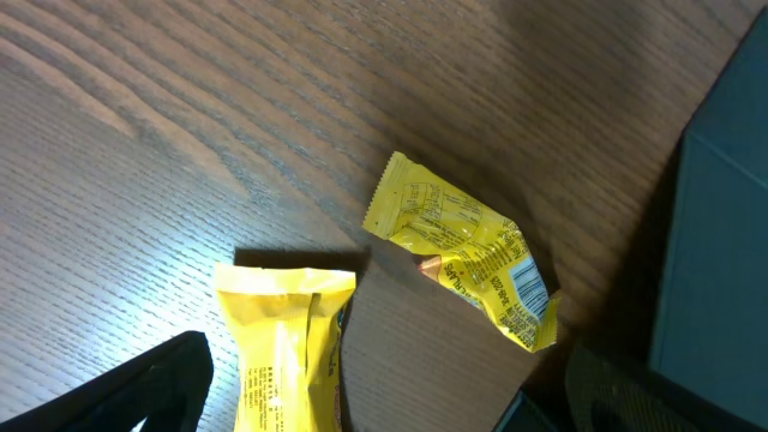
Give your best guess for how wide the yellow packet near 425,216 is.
approximately 0.041 metres
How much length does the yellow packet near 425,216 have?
approximately 0.101 metres
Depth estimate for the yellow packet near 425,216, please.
approximately 0.164 metres
